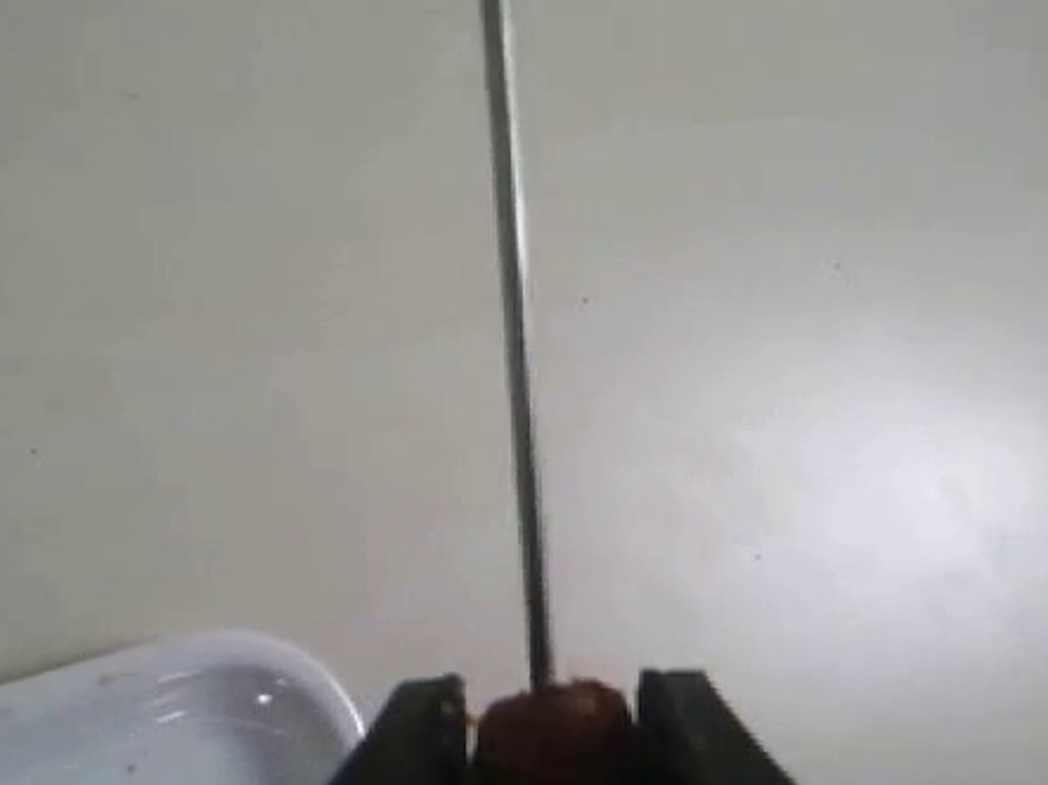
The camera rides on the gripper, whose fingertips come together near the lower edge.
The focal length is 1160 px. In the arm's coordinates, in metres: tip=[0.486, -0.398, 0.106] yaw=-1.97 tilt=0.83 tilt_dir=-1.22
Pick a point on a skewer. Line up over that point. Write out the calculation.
Skewer: pixel (512, 294)
Going straight down, the gripper lands at: (548, 763)
Offset right in the image: about 0.092 m (as if seen from straight overhead; perspective puts the point's pixel left of the landing spot)
Offset up in the image: about 0.099 m
Image right, in the arm's axes = (cos(yaw), sin(yaw)) = (cos(-1.97), sin(-1.97)) = (-0.389, -0.921)
Image up, in the arm's axes = (-sin(yaw), cos(yaw)) = (0.921, -0.389)
Move = offset right * image right + offset up * image up = 0.092 * (-0.389, -0.921) + 0.099 * (0.921, -0.389) = (0.055, -0.123) m
Goal = tip + move = (0.486, -0.398) + (0.055, -0.123) = (0.541, -0.521) m
Length of the move = sqrt(0.055^2 + (-0.123)^2) = 0.135 m
Lined up before the move (within 0.02 m)? 0.135 >= 0.02, so no
